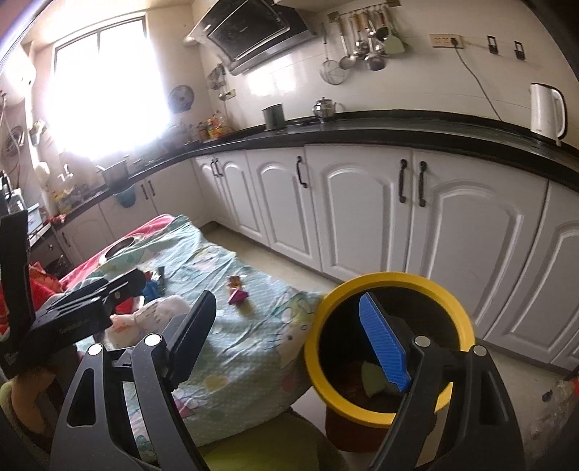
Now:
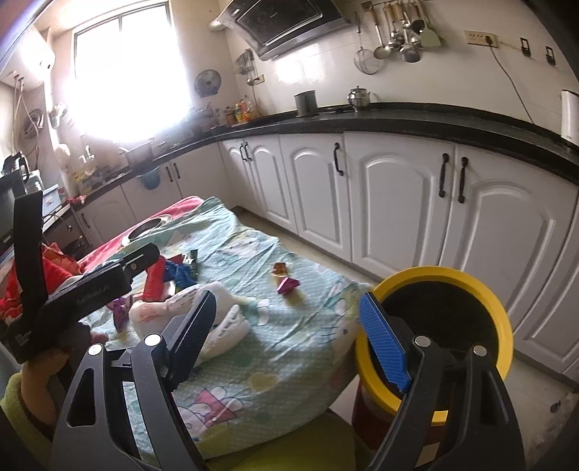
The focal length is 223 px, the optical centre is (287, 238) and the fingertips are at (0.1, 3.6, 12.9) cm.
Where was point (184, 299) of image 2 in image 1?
[148, 311]
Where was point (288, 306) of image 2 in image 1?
[239, 316]
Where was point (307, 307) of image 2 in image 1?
[256, 316]
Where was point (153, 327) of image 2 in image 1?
[124, 337]
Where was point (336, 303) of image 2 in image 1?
[283, 312]
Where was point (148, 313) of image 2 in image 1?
[119, 324]
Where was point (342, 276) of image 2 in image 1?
[289, 287]
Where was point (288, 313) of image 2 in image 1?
[238, 322]
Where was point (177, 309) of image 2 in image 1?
[143, 321]
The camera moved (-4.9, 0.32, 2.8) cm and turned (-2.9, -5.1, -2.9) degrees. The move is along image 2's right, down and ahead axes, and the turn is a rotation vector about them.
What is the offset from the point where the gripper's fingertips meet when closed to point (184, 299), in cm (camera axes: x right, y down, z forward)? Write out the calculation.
Match in image 1: (148, 311)
Lens distortion: too large to triangulate
Estimated depth ≈ 25.8 cm
Right of the camera ≈ -13.4 cm
Down from the camera ≈ 8.0 cm
Offset = (right, down, depth) - fingertips = (-13.4, 8.0, 25.8) - (0.1, 3.6, 12.9) = (-13.5, 4.4, 12.9) cm
Between the fingers? no
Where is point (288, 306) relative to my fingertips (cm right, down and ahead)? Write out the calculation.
Match in image 1: (239, 316)
Lens distortion: too large to triangulate
Estimated depth ≈ 29.4 cm
Right of the camera ≈ 0.1 cm
Down from the camera ≈ 9.3 cm
Offset = (right, down, depth) - fingertips = (0.1, 9.3, 29.4) - (0.1, 3.6, 12.9) = (0.0, 5.7, 16.5) cm
Between the fingers? no
